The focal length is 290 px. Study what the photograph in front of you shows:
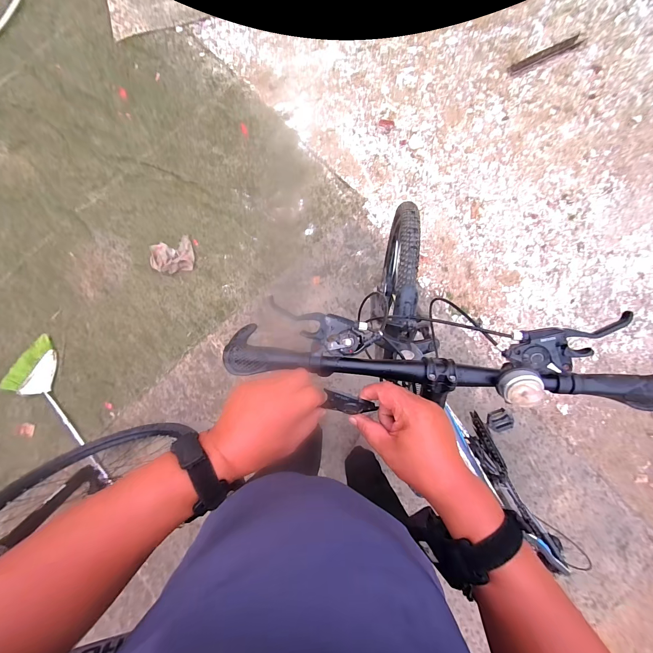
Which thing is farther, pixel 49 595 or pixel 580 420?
pixel 580 420

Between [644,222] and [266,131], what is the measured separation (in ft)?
5.20

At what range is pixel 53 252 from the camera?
128.4 cm

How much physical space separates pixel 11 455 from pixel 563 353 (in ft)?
6.33

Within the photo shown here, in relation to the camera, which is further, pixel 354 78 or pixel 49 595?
pixel 354 78

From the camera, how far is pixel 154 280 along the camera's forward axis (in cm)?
126.7

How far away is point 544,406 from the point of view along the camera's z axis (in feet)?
3.64

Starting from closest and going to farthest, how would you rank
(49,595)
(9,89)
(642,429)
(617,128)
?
(49,595) → (642,429) → (617,128) → (9,89)

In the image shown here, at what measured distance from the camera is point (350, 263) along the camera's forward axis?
4.006ft

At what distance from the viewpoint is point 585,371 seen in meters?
1.10

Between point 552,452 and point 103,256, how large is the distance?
6.541ft

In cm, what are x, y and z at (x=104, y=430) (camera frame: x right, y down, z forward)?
(-94.1, 44.1, 123.7)

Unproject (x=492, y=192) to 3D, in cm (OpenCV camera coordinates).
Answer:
(68.9, -55.3, 120.5)

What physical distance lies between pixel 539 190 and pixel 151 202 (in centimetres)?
165.5

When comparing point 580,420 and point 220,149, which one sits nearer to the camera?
point 580,420

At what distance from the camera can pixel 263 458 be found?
0.996 ft

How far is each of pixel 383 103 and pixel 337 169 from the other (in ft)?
1.18

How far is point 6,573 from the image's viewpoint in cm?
20.2

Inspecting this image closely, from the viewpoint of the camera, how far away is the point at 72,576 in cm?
21.4

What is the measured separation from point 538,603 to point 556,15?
6.587ft

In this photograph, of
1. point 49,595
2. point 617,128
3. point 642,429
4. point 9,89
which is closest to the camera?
point 49,595

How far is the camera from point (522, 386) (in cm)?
34.1

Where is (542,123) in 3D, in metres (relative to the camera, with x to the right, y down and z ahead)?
(0.902, -0.847, 1.213)
